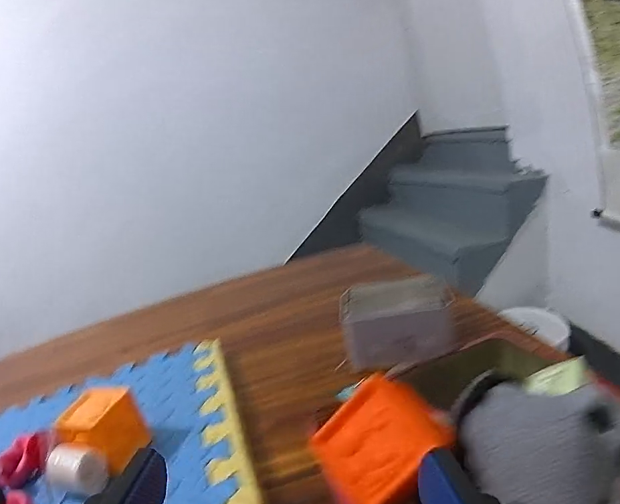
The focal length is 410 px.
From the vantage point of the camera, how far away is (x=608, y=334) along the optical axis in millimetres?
1095

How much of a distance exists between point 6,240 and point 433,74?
7.542 feet

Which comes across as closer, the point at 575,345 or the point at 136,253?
the point at 575,345

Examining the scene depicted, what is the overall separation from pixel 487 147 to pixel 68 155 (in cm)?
191.1

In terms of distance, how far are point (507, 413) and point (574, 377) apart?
0.083 m

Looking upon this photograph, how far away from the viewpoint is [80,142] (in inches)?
68.24

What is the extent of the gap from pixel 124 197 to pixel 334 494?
1890 millimetres

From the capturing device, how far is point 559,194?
124.7 centimetres

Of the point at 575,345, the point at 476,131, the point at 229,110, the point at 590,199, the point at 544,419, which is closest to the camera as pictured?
the point at 544,419

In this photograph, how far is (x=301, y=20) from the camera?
188.3cm

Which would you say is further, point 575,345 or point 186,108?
point 186,108

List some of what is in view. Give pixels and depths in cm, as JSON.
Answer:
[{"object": "wooden table", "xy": [273, 317], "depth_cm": 58.3}, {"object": "grey metal tin", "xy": [396, 324], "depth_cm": 38.4}, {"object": "orange cube", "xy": [383, 444], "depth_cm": 18.2}]

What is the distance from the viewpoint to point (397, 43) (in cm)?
201.9

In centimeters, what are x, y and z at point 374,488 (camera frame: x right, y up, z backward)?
(3.3, -11.2, -17.2)

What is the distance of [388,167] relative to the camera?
7.070 feet

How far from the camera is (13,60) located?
153.9 centimetres

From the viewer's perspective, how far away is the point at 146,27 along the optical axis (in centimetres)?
170.4

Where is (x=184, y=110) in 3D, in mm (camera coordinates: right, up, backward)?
(-583, 707, -1842)
